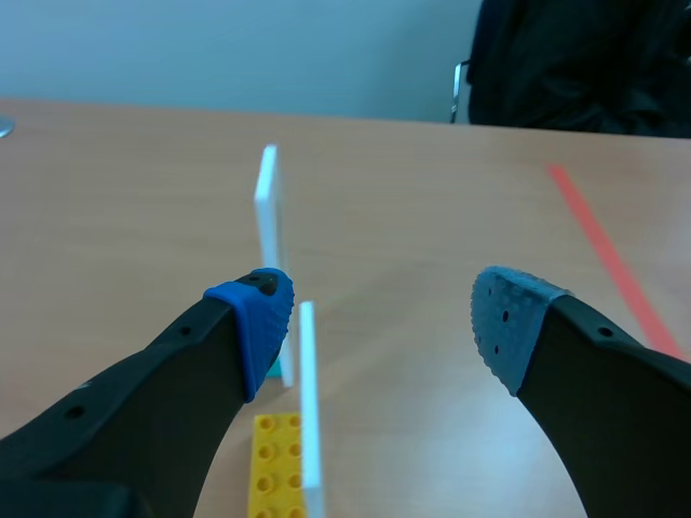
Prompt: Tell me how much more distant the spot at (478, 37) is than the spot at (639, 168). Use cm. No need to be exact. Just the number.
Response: 41

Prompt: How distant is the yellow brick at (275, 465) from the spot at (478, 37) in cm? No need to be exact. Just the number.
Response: 96

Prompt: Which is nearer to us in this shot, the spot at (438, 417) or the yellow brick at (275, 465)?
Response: yellow brick at (275, 465)

